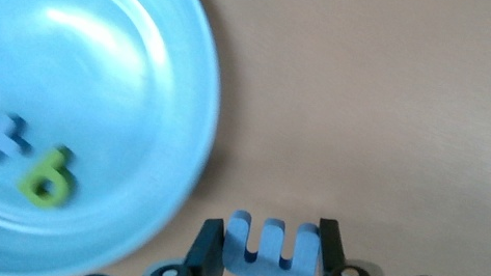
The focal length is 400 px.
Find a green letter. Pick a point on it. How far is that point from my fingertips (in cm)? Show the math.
Where the fingertips would meet: at (269, 257), depth ≈ 16.4 cm
Green letter: at (46, 177), depth ≈ 21.8 cm
Forward = object depth - fingertip depth = 21.8 - 16.4 = 5.4 cm
Right of the fingertips ≈ -12.5 cm
Down from the fingertips ≈ -2.2 cm
Distance = sqrt(forward^2 + right^2 + down^2) = sqrt(5.4^2 + (-12.5)^2 + (-2.2)^2) = 13.8 cm
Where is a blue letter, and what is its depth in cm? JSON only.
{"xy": [270, 244], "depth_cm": 15.1}
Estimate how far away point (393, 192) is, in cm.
23.1
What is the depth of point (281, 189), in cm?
22.9
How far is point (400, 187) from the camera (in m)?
0.231
